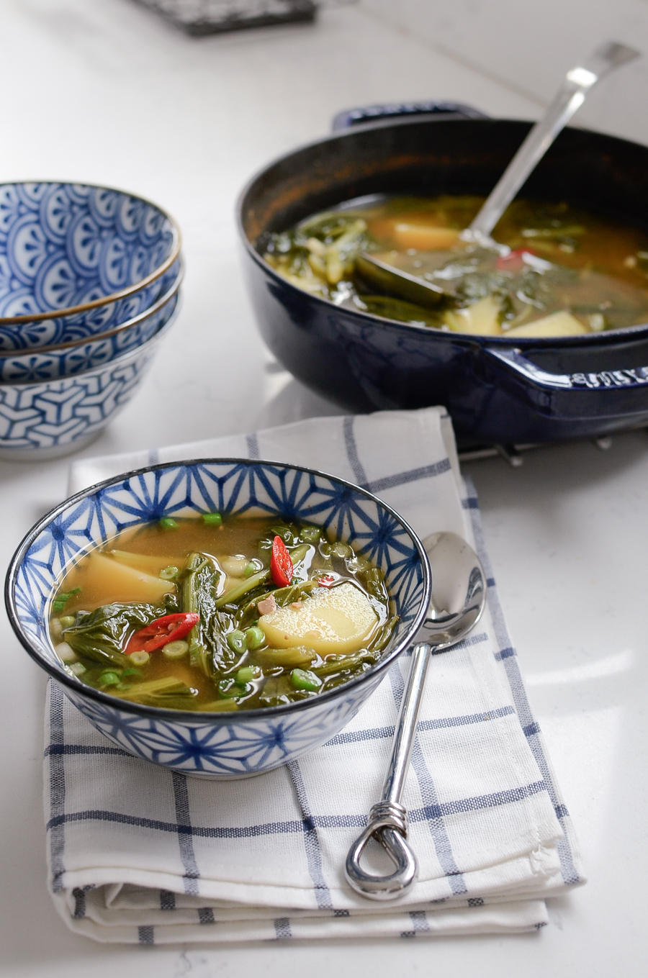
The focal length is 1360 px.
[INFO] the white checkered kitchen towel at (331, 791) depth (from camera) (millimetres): 469
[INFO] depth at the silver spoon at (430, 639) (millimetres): 521
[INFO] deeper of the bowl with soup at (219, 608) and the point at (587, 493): point at (587, 493)
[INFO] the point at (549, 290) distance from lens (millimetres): 706
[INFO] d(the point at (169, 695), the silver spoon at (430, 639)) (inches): 4.6
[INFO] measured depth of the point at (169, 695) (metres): 0.447
